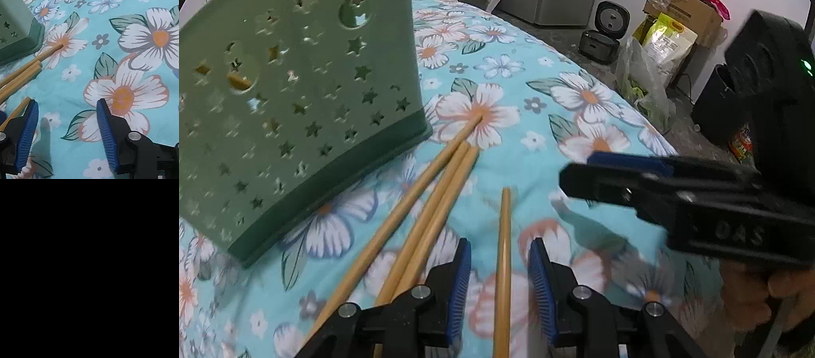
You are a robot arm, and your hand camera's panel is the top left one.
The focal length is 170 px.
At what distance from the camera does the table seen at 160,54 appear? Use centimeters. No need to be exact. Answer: About 12 centimeters from the camera.
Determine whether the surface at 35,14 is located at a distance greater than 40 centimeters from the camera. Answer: no
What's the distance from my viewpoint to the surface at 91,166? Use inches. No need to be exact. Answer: I'd estimate 4 inches.
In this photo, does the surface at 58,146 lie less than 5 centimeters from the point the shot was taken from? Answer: no
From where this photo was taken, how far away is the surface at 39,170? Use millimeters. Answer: Roughly 114 millimeters from the viewpoint.
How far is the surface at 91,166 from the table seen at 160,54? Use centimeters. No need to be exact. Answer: Somewhere around 10 centimeters.
